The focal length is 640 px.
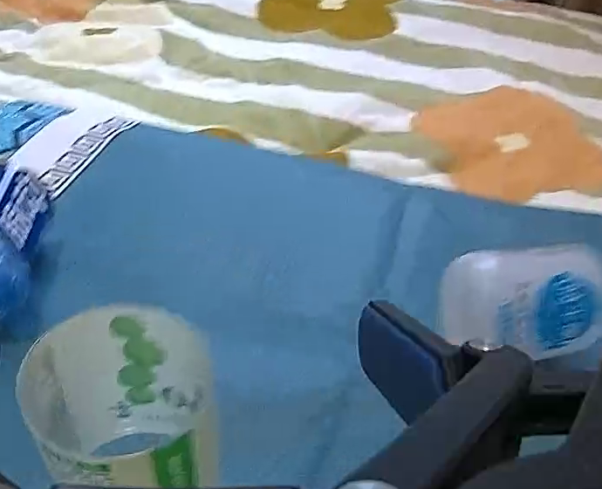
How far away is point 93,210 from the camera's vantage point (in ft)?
1.389

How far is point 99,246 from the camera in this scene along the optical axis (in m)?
0.397

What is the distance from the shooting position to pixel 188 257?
395 mm

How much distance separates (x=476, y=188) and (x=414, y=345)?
0.710 metres

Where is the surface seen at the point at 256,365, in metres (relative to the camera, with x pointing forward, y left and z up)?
(0.335, 0.022, -0.063)

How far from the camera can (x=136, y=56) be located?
1.001m

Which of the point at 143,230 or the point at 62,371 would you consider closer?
the point at 62,371

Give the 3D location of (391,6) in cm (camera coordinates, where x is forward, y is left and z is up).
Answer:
(114.4, -17.8, 43.1)

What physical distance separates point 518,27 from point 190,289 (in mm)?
989

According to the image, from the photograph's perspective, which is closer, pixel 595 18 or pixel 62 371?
pixel 62 371

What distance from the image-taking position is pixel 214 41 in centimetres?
104.5

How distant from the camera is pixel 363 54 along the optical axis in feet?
3.354

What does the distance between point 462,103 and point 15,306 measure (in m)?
0.761

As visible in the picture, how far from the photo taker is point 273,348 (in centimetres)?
34.5

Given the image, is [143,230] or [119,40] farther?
[119,40]

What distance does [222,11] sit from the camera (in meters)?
1.117

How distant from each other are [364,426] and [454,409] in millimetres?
239
